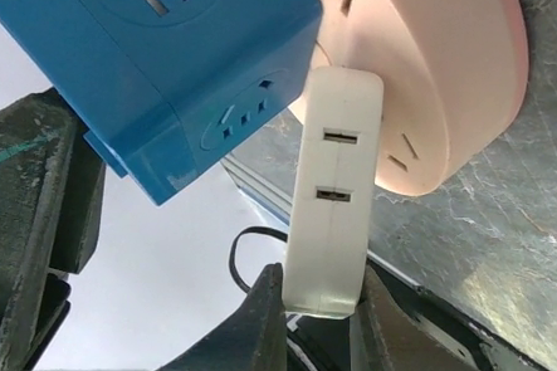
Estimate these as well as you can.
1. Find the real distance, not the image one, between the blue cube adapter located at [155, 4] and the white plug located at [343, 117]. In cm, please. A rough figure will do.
~5cm.
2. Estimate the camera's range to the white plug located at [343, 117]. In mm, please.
~124mm.
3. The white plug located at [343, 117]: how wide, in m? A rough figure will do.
~0.02m.
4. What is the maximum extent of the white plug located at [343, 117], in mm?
~57mm.
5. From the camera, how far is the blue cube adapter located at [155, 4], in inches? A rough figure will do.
~5in.
